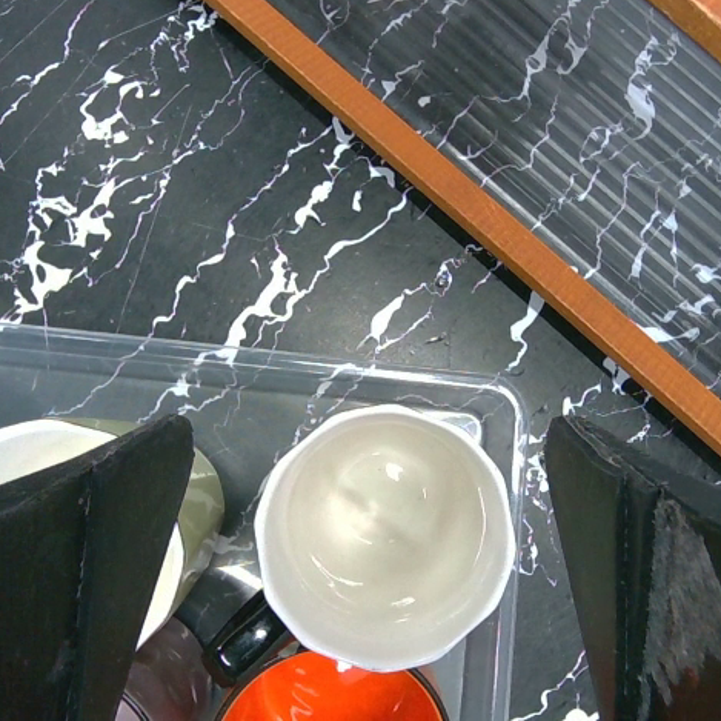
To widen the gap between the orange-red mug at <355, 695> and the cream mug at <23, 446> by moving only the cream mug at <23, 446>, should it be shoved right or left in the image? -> Left.
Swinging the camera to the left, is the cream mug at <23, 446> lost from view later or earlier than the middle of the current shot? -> Later.
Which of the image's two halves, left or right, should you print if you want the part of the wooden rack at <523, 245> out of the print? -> Left.
